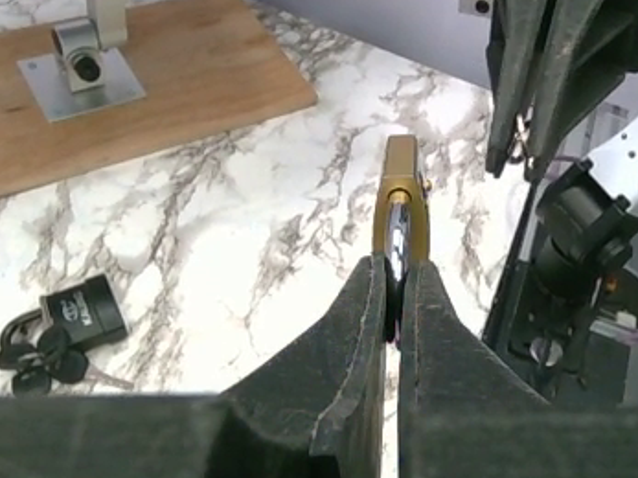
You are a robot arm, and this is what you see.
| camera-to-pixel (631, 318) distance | 68.4 cm. |
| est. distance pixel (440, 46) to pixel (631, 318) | 42.6 cm. |
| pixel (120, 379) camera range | 60.9 cm. |
